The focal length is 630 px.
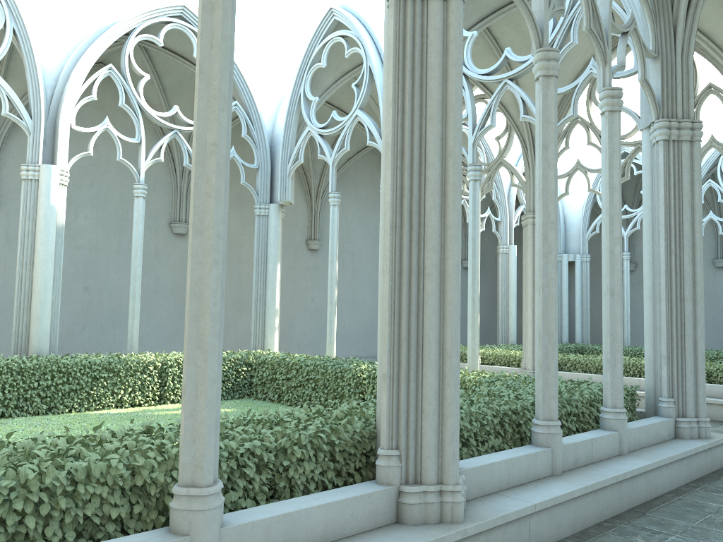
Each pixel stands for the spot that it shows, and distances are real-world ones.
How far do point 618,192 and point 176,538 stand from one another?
17.4ft

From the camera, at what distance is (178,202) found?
1665cm

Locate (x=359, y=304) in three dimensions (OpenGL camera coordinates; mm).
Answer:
(-60, -1138, -21250)

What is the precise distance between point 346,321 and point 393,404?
55.1ft

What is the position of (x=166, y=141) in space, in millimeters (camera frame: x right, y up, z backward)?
(-3782, 2510, -12131)

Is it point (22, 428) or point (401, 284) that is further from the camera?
point (22, 428)

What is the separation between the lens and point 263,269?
13478 mm

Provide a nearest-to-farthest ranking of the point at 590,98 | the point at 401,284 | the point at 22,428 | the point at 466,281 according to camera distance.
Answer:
1. the point at 401,284
2. the point at 22,428
3. the point at 590,98
4. the point at 466,281

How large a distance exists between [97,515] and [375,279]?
18.7 m

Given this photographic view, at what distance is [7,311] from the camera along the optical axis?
1386 centimetres

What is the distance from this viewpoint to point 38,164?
10434 mm

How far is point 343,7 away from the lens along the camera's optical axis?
1242cm

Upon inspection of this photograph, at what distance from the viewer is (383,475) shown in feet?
13.0

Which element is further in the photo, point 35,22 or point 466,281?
point 466,281

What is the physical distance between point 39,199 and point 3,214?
4446mm

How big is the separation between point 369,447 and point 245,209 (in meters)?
14.6

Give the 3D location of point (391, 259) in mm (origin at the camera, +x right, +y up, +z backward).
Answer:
(197, 76, -4112)

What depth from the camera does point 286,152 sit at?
13212 millimetres

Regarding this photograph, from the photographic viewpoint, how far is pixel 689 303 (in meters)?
7.26

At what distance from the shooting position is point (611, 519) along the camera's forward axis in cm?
526

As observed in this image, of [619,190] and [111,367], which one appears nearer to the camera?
[619,190]

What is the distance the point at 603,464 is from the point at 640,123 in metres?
4.37

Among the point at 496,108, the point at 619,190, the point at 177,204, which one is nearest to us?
the point at 619,190
